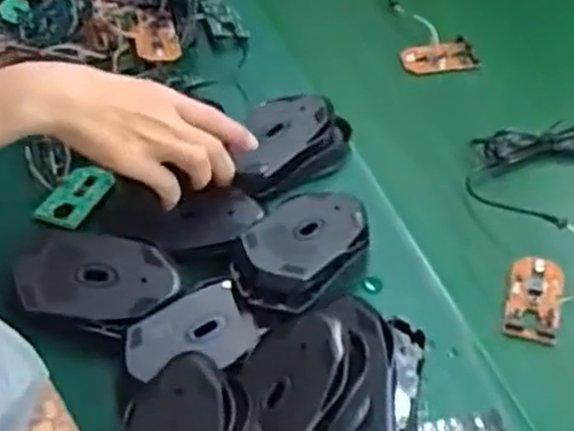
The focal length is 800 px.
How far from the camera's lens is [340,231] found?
1.864ft

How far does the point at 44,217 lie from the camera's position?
61.2 cm

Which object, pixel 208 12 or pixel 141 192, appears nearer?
pixel 141 192

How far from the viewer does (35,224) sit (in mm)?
613

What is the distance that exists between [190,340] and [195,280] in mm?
57

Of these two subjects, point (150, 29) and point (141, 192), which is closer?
point (141, 192)

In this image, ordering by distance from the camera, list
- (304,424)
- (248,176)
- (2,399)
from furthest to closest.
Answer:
(248,176) > (304,424) > (2,399)

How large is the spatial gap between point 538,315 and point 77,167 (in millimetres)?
376

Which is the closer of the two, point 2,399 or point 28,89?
point 2,399

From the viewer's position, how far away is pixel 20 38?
744 millimetres

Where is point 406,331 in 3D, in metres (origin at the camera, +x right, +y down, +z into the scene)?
(0.080, 0.078, 0.533)

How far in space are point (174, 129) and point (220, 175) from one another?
1.89 inches

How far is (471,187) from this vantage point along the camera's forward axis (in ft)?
2.05

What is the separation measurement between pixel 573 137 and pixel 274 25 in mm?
300

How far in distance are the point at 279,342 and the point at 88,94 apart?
21.0 cm

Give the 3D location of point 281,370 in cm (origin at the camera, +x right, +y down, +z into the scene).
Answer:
(-0.3, 9.3, 48.1)

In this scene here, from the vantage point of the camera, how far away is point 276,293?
0.53m

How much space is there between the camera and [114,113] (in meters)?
0.54

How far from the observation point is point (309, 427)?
462mm

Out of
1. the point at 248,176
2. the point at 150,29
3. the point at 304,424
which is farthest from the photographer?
the point at 150,29

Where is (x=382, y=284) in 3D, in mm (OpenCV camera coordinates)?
(69, 50, 581)

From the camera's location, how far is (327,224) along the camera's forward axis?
573 millimetres

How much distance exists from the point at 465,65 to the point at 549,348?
30.2 centimetres
